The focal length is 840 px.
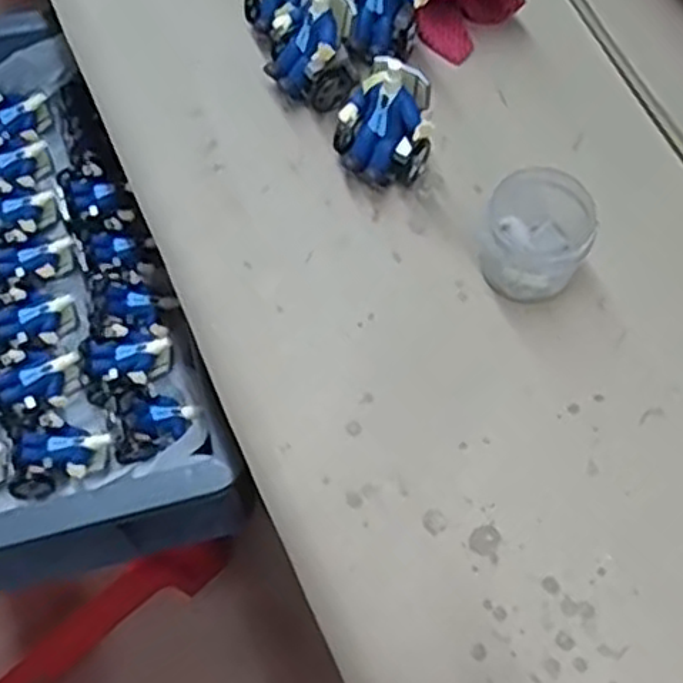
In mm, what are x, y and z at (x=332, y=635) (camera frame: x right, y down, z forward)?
(-3, 124, 356)

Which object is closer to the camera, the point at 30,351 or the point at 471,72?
the point at 471,72

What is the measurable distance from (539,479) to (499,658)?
0.082m

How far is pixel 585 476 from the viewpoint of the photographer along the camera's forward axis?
38.6 cm

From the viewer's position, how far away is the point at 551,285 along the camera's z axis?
420 millimetres

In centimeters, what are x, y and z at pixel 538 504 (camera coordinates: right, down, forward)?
(9.0, 7.4, 38.0)

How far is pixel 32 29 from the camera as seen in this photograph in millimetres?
681

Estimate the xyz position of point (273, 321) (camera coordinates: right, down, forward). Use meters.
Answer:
(-0.034, -0.010, 0.430)

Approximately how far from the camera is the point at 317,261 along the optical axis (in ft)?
1.462

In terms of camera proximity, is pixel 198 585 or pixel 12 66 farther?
pixel 198 585

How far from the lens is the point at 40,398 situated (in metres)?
0.592

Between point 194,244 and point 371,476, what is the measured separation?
0.521ft

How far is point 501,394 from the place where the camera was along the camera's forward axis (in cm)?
40.7

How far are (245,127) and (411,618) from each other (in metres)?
0.284

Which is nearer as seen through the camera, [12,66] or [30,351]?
[30,351]

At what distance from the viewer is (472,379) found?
41.1 centimetres

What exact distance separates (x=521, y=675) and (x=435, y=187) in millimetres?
256

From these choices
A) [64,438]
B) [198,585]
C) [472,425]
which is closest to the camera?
[472,425]

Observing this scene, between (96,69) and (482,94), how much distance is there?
23.0 cm

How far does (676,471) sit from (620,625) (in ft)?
0.258

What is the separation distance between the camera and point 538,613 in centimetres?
35.8

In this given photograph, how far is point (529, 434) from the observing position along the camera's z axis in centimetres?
39.8

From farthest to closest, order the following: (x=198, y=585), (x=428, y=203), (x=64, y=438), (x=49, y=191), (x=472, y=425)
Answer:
(x=198, y=585), (x=49, y=191), (x=64, y=438), (x=428, y=203), (x=472, y=425)
